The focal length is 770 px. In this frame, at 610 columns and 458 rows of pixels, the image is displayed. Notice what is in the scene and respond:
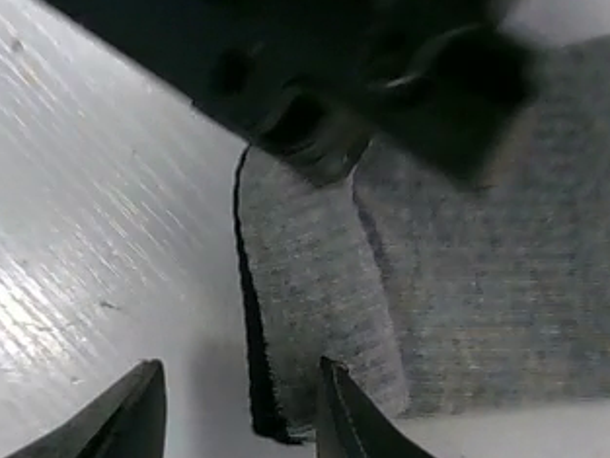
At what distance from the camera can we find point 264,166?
0.160 metres

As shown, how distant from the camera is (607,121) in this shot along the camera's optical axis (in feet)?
0.593

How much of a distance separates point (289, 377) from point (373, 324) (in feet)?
0.069

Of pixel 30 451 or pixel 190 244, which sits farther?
pixel 190 244

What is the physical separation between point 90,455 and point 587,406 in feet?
0.411

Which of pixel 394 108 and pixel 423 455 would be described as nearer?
pixel 394 108

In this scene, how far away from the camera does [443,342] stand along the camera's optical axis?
17.4 cm

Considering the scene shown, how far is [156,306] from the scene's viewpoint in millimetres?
171

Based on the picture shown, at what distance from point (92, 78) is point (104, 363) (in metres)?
0.064

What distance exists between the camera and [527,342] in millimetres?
176

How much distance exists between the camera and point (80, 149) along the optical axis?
6.75 inches

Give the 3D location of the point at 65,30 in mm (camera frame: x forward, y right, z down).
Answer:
(172, -54, -44)

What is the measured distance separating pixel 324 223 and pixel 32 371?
0.242 feet

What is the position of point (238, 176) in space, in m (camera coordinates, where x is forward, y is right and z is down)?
(0.166, -0.014, -0.011)

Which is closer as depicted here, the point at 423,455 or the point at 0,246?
the point at 423,455

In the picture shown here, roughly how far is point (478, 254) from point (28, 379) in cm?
10.6

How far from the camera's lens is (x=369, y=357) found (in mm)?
164

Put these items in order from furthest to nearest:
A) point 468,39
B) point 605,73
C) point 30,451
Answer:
1. point 605,73
2. point 30,451
3. point 468,39

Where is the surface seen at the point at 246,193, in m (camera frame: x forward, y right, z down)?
(0.161, -0.012, -0.007)

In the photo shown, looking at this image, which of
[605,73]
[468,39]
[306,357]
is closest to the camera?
[468,39]

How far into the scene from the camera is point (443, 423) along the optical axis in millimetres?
175

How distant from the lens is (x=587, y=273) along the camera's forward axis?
17.8 centimetres

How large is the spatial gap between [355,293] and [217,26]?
0.101 meters
